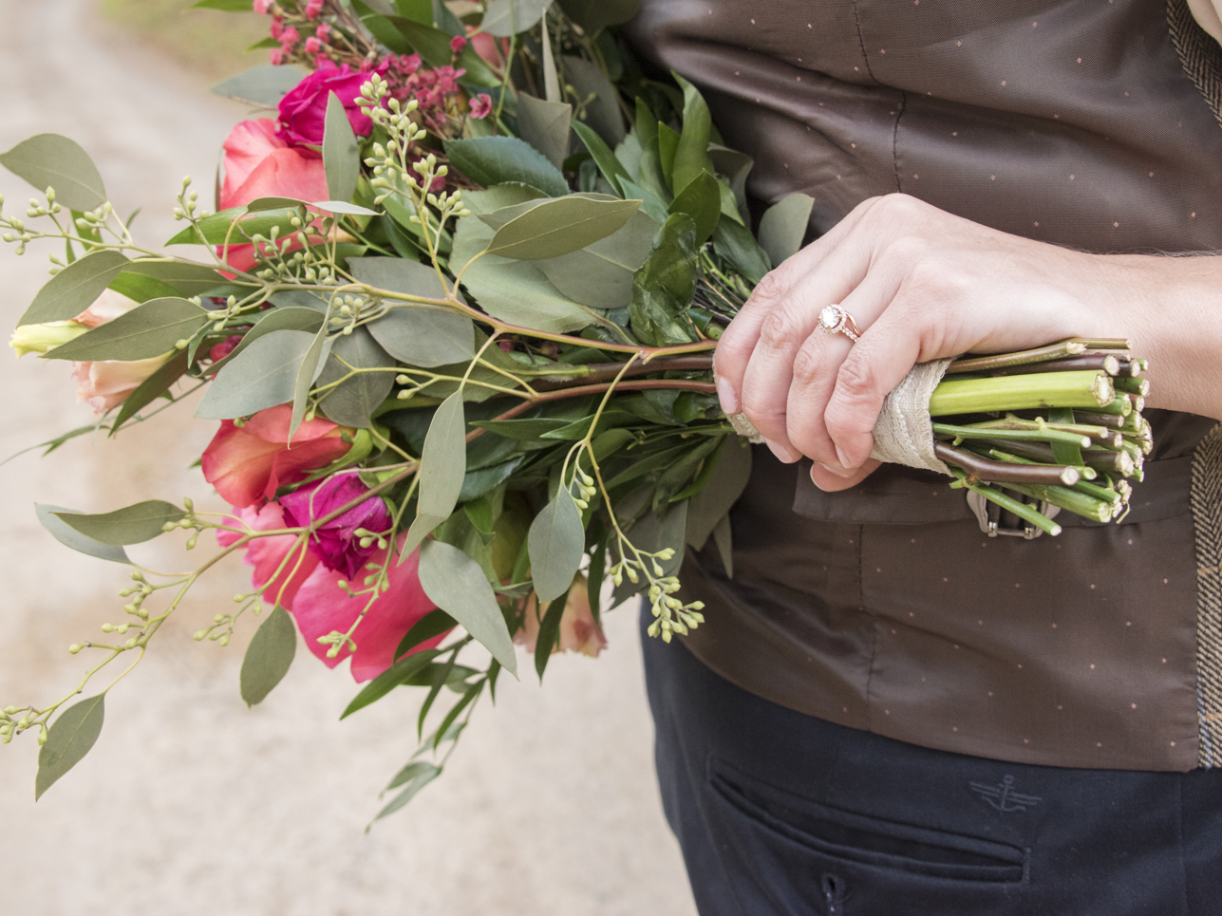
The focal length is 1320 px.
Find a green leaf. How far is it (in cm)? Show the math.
Location: (136, 333)
Opposite edges: (46, 357), (204, 313)
Size in pixels = √((204 − 46)² + (357 − 313)²) = 164 px
True size ≈ 4.8 cm
Distance from the camera = focal length × true size ÷ size in pixels = 1320 × 4.8 ÷ 164 = 38.6 cm
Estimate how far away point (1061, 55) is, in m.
0.371
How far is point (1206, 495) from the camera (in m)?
0.406
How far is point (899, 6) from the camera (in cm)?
37.2
